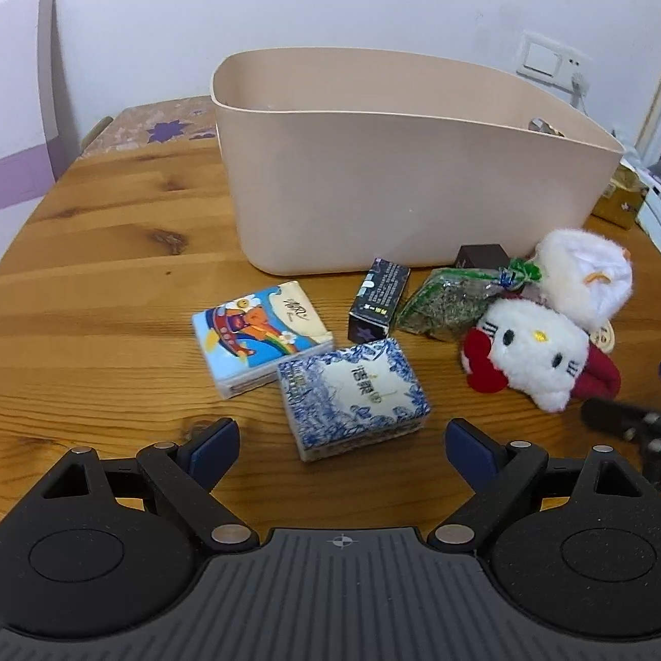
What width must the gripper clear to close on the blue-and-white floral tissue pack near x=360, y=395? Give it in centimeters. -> 6.5 centimeters wide.
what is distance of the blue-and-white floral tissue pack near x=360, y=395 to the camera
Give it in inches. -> 6.9 inches from the camera.
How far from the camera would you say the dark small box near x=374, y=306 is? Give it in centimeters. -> 20.9 centimeters.
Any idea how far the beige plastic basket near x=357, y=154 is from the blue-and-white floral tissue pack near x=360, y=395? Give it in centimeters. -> It's about 11.5 centimeters.
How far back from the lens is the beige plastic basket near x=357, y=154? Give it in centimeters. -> It's 17.1 centimeters away.
